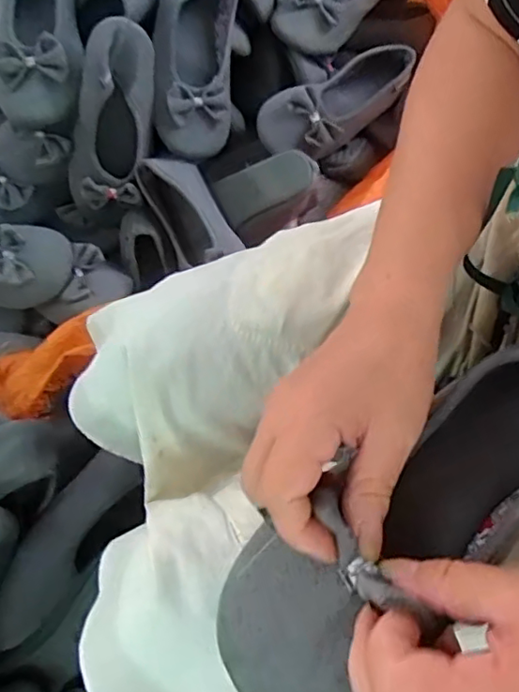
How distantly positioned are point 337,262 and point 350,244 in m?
0.019

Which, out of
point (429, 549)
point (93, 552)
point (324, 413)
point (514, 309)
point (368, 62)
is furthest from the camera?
point (368, 62)

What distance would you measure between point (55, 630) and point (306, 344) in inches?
16.47

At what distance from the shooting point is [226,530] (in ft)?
1.133

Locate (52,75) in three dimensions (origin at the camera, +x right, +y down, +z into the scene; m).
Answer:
(-0.231, -0.304, 0.659)

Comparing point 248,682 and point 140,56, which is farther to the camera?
point 140,56

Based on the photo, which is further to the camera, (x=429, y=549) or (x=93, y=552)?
(x=93, y=552)

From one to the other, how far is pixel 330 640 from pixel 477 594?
0.072m

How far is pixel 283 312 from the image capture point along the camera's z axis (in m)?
0.383

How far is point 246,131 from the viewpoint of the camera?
2.539ft

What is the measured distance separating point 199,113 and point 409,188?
44.3 cm

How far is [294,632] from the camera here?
0.276 m

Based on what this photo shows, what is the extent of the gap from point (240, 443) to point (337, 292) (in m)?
0.129

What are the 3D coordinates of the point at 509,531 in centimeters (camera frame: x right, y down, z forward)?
(11.9, 8.8, 27.7)

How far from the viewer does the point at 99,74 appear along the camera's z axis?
63.9cm

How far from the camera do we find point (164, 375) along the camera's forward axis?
38.8cm

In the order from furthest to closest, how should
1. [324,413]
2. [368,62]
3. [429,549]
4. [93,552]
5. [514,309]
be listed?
1. [368,62]
2. [93,552]
3. [514,309]
4. [429,549]
5. [324,413]

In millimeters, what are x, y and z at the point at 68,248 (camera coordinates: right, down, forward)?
(-231, -120, 724)

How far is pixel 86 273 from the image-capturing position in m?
0.720

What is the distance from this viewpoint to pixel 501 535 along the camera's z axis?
276mm

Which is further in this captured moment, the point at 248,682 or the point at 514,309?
the point at 514,309

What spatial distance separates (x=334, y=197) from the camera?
75.5cm

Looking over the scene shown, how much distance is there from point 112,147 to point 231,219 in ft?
0.535
